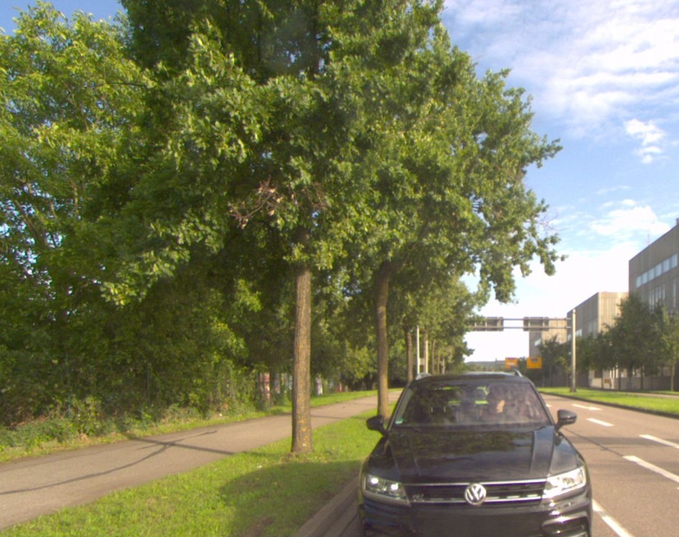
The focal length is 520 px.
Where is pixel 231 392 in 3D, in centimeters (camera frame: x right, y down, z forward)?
(-367, 442, 1917)

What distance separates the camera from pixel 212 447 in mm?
12364

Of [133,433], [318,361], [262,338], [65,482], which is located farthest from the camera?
[318,361]

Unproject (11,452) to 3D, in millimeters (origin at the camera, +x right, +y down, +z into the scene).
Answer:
(-5632, 3345, 10228)

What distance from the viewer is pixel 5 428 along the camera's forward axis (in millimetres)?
11426

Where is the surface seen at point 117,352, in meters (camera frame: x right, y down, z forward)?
(-5.65, 2.37, 15.29)

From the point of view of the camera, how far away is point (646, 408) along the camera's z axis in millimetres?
19299

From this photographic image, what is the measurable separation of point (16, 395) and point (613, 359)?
254ft

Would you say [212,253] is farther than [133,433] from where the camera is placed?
No

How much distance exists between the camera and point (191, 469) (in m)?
9.58

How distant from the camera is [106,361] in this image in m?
14.5

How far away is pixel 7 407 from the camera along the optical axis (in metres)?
10.9

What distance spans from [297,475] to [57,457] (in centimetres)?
515

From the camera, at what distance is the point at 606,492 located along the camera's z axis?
20.9 ft

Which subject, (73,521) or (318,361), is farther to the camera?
(318,361)

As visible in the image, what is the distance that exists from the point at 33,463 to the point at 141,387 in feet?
16.9

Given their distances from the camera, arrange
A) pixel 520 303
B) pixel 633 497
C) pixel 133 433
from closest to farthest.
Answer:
pixel 633 497
pixel 133 433
pixel 520 303

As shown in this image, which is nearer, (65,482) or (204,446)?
(65,482)

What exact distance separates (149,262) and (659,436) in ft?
39.9

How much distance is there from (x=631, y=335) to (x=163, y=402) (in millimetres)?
59043

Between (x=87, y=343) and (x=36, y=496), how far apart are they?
20.3ft

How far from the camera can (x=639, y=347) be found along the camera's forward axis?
191 ft

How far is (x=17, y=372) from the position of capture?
11259 millimetres
